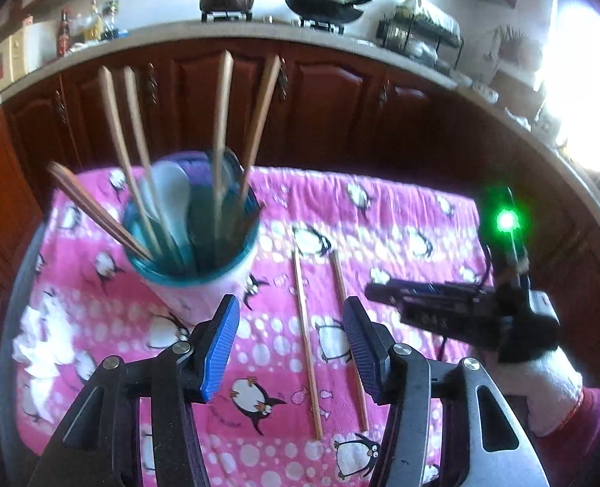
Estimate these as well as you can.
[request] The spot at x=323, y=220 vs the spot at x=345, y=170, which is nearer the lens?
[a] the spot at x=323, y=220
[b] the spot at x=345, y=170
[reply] [a] the spot at x=323, y=220
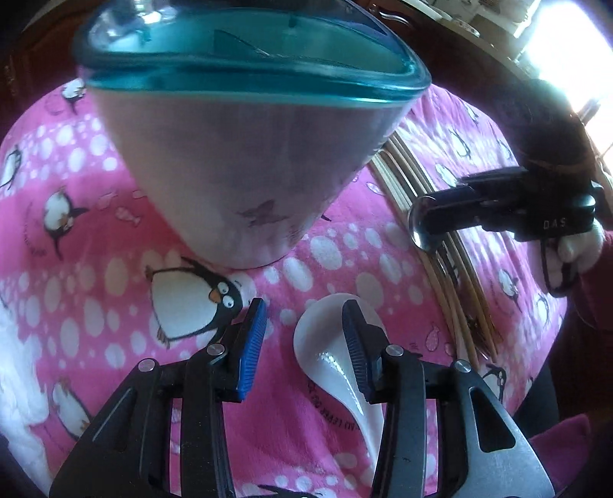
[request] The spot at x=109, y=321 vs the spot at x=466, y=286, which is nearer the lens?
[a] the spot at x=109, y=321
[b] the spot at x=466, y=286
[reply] [a] the spot at x=109, y=321
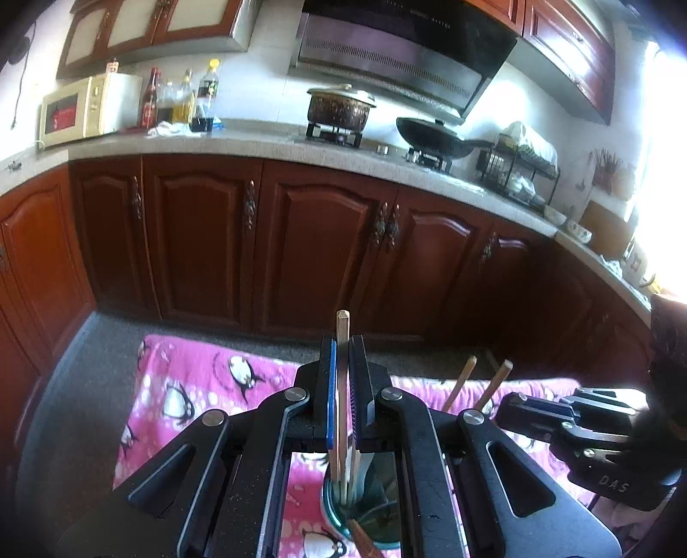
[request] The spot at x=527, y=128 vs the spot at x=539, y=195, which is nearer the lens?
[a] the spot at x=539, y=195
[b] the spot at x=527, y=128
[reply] [b] the spot at x=527, y=128
